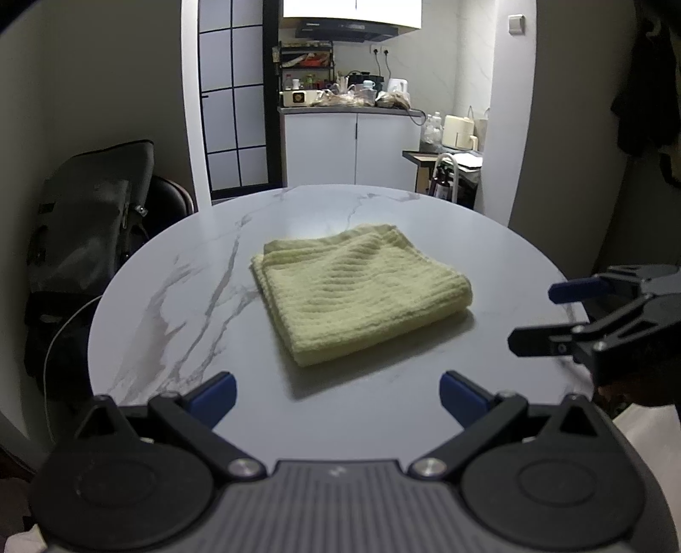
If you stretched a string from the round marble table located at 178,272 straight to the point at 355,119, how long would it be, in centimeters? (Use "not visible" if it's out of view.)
Around 195.4 cm.

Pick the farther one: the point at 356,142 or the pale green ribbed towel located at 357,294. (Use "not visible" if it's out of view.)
The point at 356,142.

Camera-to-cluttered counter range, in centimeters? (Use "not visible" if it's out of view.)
Around 181.0 cm.

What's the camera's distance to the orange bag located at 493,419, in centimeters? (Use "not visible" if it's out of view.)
not visible

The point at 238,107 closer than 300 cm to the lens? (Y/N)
Y.

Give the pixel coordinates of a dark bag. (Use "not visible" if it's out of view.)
89,220

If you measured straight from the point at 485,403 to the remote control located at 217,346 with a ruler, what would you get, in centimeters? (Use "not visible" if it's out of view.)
not visible

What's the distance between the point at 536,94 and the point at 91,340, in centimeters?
Around 138.8 cm.

